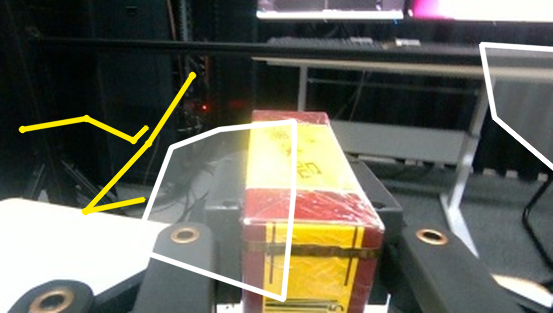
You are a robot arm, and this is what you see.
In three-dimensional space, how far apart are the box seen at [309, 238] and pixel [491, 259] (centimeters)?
175 centimeters
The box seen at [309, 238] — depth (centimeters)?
7 centimeters
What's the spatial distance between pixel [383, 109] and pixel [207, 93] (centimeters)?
102 centimeters
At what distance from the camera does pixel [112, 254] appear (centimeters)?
42 centimeters
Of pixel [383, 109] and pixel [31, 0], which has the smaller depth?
pixel [31, 0]
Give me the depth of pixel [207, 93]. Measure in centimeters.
212 centimeters
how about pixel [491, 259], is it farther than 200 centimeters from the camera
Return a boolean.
false
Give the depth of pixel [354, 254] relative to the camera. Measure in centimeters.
7 centimeters
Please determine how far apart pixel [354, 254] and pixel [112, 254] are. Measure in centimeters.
42 centimeters
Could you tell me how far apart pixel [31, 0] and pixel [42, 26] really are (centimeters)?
9 centimeters
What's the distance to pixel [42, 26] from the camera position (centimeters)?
123 centimeters
